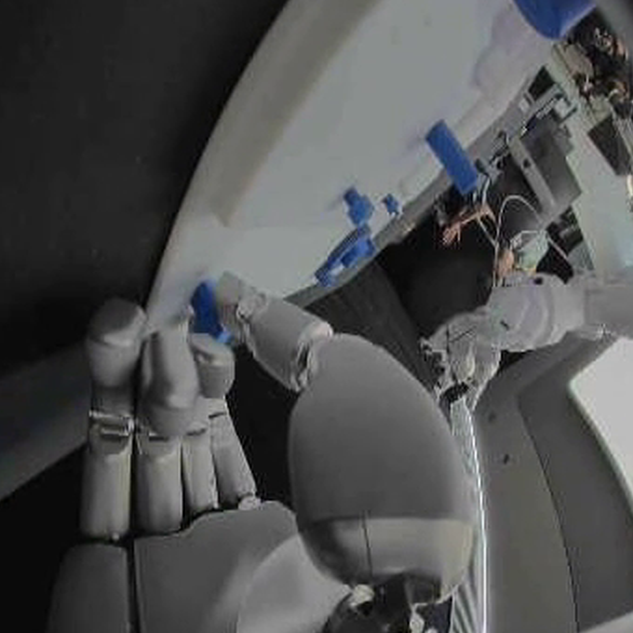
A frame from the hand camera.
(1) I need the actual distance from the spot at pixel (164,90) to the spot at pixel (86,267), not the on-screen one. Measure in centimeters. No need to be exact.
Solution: 5
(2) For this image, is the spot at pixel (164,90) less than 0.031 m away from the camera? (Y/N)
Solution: N
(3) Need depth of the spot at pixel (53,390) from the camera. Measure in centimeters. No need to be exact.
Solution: 7
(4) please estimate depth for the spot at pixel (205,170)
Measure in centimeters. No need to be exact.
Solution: 7
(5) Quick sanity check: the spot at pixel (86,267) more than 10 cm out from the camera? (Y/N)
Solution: N
